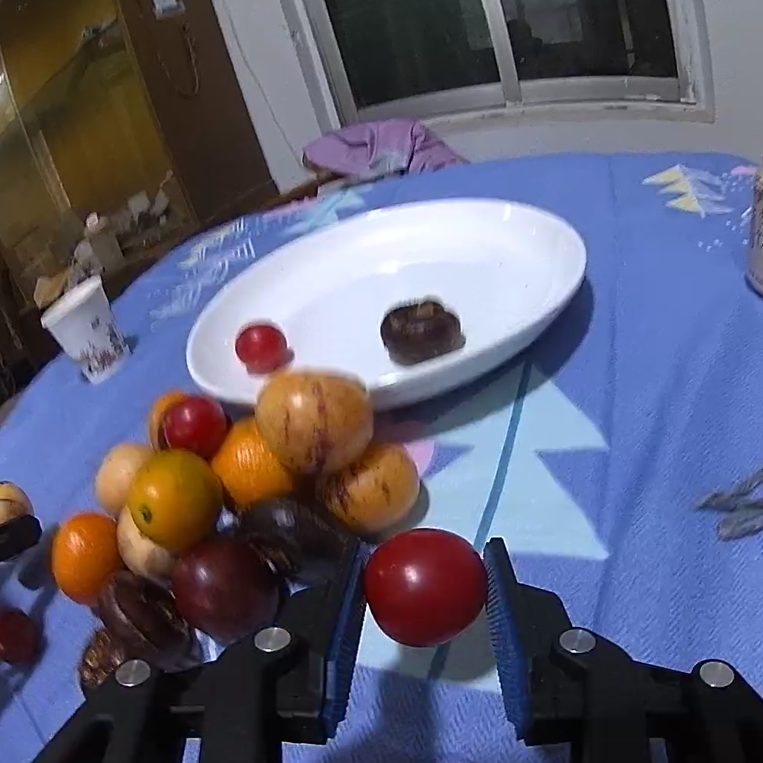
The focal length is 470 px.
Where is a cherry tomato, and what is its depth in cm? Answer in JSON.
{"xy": [425, 579], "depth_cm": 10.2}
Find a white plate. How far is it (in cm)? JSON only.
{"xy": [502, 265], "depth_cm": 31.0}
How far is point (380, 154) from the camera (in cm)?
99.8
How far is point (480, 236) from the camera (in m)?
0.337
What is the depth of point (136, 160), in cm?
99.8
